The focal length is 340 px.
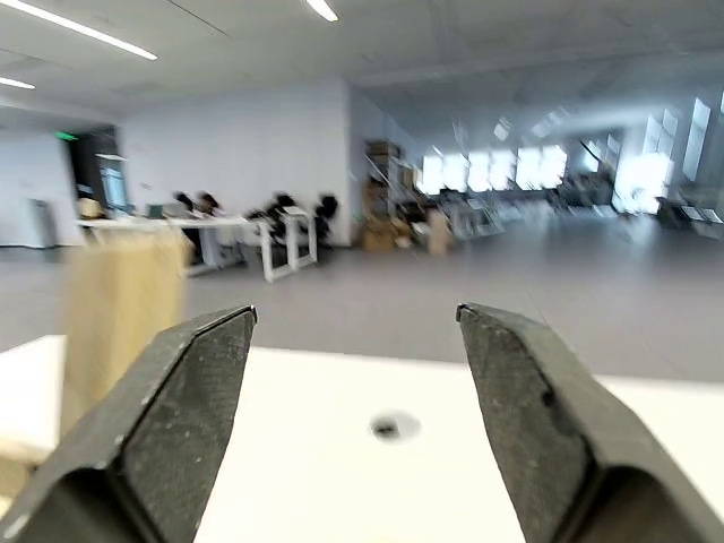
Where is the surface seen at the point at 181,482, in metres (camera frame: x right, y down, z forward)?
(-0.032, 0.035, 0.063)

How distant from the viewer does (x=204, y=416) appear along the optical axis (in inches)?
2.80

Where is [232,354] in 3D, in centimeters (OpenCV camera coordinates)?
(-3.1, 1.5, 8.5)

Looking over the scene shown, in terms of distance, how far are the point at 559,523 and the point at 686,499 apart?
0.074 feet

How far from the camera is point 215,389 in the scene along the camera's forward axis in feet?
0.248

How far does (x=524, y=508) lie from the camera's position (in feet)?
0.245

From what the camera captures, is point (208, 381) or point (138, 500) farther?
point (208, 381)

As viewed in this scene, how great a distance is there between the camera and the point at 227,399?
82mm

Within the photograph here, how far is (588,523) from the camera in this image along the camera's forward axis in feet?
0.220

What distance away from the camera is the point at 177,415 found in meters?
0.062

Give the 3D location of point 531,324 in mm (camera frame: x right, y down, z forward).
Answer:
(37, 7, 74)

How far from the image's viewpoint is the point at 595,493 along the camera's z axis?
6.3 centimetres

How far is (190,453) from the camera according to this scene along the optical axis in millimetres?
66

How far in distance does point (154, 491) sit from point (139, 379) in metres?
0.018

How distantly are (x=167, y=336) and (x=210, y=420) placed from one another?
20 millimetres

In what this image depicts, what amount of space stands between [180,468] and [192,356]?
20mm

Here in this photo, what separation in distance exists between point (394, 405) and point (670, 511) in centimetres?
35.9

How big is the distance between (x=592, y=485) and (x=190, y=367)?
7.8 cm

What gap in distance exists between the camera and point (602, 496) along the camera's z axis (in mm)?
64
